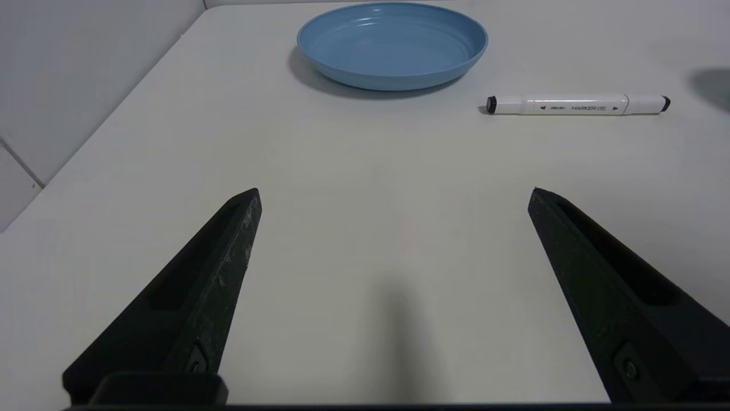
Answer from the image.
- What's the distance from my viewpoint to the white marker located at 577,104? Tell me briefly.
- In camera coordinates, the white marker located at 577,104 has a depth of 31.1 cm.
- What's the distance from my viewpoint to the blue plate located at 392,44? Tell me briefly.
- In camera coordinates, the blue plate located at 392,44 has a depth of 42.4 cm.
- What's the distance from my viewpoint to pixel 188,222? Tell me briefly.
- In camera coordinates, pixel 188,222 has a depth of 24.5 cm.
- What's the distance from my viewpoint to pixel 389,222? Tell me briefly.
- In camera coordinates, pixel 389,222 has a depth of 23.7 cm.
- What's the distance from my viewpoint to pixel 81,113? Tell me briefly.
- In camera coordinates, pixel 81,113 has a depth of 31.4 cm.
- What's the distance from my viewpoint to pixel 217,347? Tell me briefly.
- In camera coordinates, pixel 217,347 has a depth of 8.4 cm.
